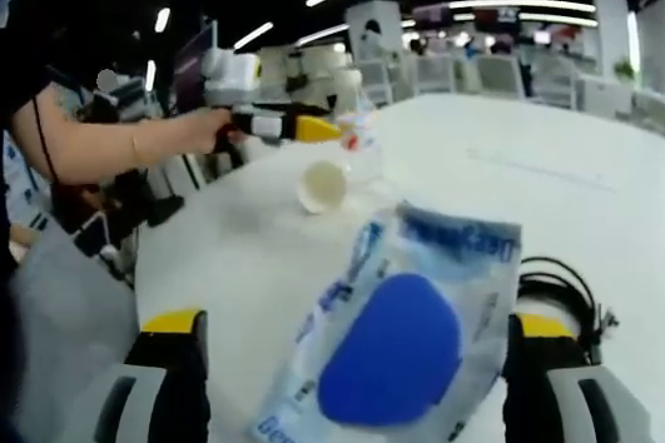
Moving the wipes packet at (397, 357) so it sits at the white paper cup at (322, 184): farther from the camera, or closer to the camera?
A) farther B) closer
A) farther
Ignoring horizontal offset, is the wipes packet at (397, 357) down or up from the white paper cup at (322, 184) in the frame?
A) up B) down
B) down
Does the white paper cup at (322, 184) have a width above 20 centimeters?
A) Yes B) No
B) No
